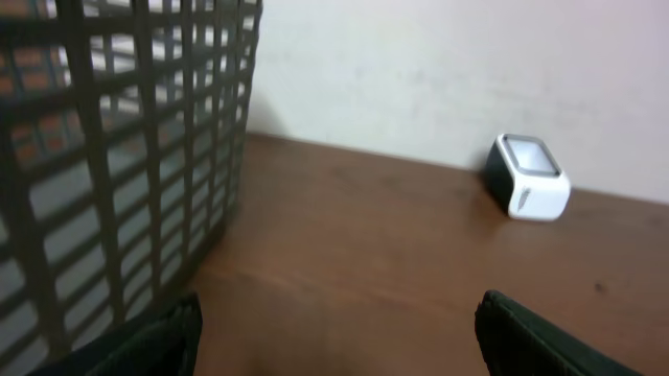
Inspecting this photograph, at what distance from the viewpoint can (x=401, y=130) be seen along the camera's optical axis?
602 mm

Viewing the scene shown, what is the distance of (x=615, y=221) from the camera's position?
533mm

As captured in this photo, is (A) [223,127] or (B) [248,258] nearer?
(A) [223,127]

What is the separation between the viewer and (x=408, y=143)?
61.3cm

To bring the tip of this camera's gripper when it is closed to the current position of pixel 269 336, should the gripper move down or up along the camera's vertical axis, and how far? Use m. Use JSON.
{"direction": "down", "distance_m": 0.087}

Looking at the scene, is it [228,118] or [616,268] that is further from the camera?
[616,268]

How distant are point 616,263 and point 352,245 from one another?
34.8 centimetres

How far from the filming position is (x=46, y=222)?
5.18 inches

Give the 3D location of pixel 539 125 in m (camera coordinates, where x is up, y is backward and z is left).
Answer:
(0.107, -0.576, -0.346)

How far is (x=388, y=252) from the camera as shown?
388mm

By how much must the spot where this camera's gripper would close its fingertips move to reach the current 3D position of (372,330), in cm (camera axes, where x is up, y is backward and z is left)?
(-9.0, -19.9, -3.2)

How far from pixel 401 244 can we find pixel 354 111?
0.923ft

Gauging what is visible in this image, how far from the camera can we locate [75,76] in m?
0.126

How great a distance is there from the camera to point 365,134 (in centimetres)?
61.3

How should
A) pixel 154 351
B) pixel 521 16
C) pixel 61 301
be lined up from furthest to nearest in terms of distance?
pixel 521 16 → pixel 61 301 → pixel 154 351

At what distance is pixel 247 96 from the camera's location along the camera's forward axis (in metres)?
0.299

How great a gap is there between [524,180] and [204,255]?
42.2cm

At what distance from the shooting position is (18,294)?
129mm

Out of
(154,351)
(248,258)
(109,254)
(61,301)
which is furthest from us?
(248,258)

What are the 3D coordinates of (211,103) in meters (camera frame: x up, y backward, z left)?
(0.059, -0.237, 0.088)

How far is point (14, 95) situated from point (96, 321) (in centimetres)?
12.9

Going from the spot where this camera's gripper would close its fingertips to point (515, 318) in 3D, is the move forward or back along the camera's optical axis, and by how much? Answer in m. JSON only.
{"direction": "back", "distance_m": 0.020}

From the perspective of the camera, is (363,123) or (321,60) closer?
(321,60)

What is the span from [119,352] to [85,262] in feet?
0.401

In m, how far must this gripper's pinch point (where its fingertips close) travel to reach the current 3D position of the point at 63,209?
0.122

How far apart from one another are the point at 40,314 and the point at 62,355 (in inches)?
1.40

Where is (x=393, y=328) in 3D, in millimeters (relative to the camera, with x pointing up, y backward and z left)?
(-124, -300, -50)
